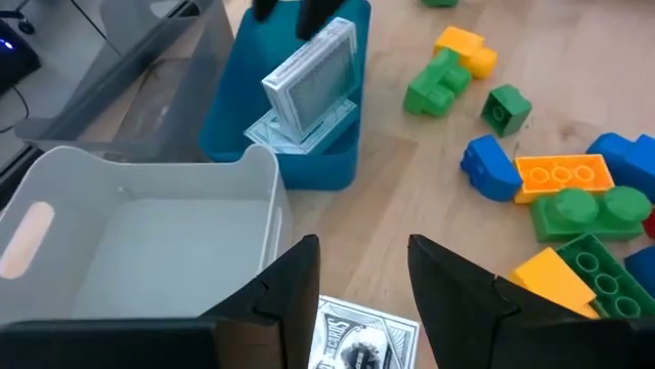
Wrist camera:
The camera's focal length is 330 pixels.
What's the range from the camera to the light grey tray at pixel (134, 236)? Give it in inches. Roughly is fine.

It's about 12 in away.

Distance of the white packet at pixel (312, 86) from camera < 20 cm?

no

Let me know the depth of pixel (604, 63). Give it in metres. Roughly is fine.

Around 0.33 m.

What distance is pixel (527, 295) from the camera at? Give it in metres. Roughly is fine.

0.06 m, roughly.

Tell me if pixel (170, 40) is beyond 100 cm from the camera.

no

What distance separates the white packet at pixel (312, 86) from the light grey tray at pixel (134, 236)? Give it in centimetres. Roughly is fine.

They're about 21 cm apart.

